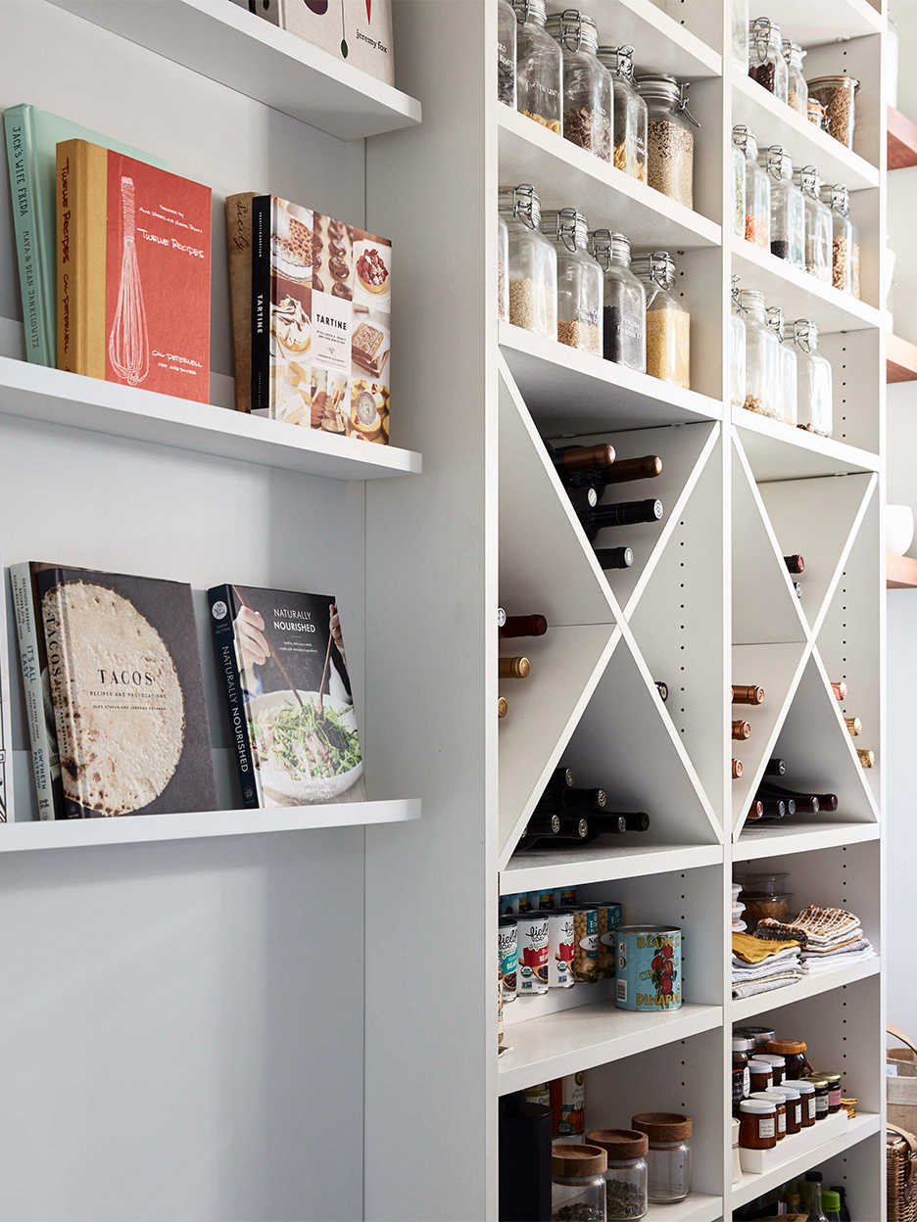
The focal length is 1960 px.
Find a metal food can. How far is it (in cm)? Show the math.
Location: (649, 968)
Endpoints: (649, 925), (649, 1010)
Apparent span = 1010 - 925 = 85 px
Actual span ≈ 11.9 cm
Distance = focal length * actual span / apparent span = 1960 * 11.9 / 85 = 274.4 cm
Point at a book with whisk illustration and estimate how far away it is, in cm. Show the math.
Location: (133, 271)
Endpoints: (102, 147), (163, 394)
Apparent span = sqrt((163 - 102)^2 + (394 - 147)^2) = 254 px
Actual span ≈ 26.9 cm
Distance = focal length * actual span / apparent span = 1960 * 26.9 / 254 = 207.6 cm
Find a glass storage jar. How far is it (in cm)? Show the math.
Location: (530, 262)
Endpoints: (520, 183), (546, 339)
Apparent span = sqrt((546 - 520)^2 + (339 - 183)^2) = 158 px
Actual span ≈ 20.3 cm
Distance = focal length * actual span / apparent span = 1960 * 20.3 / 158 = 251.8 cm
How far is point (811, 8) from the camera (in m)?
3.271
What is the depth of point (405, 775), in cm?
242.9
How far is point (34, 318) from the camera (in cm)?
203.2
